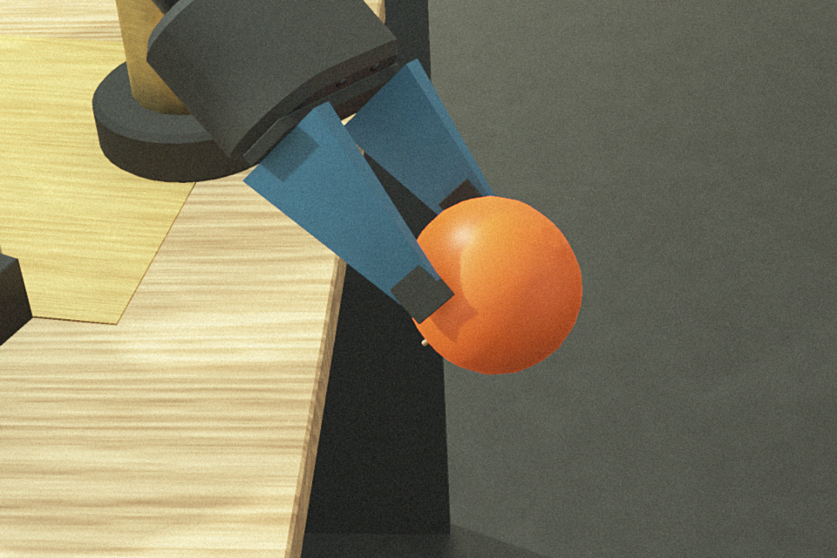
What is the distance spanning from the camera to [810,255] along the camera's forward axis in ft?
7.787

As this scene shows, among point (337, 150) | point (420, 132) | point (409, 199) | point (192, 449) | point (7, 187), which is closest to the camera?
point (337, 150)

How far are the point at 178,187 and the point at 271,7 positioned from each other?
33.5 cm

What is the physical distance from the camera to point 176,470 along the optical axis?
72.9 centimetres

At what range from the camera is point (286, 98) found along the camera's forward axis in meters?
0.595

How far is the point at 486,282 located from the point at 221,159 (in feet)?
1.155

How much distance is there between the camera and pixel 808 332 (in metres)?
2.222

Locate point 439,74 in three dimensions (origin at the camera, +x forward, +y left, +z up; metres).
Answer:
(2.882, -0.041, 0.390)

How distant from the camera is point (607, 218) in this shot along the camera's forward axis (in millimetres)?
2477

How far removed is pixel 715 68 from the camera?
2.855m

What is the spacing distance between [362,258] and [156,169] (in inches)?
13.49

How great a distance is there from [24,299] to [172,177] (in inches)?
5.66

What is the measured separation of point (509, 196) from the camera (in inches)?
100.02

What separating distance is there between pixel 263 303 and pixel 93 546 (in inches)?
7.40

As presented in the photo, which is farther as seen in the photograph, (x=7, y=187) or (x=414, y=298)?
(x=7, y=187)

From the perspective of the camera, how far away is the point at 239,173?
93.8cm

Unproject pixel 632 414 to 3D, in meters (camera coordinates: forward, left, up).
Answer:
(2.097, -0.297, -0.188)

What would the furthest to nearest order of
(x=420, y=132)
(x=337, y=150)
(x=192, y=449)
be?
1. (x=192, y=449)
2. (x=420, y=132)
3. (x=337, y=150)

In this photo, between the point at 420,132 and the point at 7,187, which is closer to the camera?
the point at 420,132

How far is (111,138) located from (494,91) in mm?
1940

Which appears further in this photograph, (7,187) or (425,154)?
(7,187)

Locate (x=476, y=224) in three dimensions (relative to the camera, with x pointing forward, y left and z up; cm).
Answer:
(61.9, -2.4, 2.2)

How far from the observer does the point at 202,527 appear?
2.288 ft
